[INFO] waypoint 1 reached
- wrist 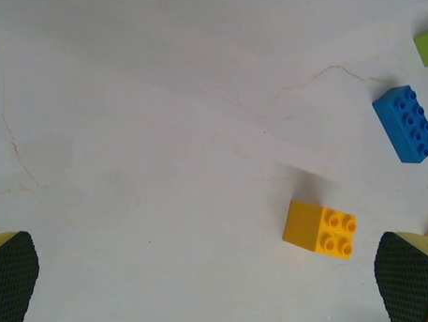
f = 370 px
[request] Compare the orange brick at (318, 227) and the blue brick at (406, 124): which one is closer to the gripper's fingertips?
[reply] The orange brick.
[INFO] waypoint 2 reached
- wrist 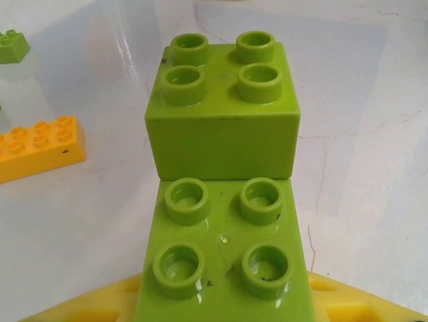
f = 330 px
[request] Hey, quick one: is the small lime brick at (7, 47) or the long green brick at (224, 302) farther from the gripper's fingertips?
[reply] The small lime brick.
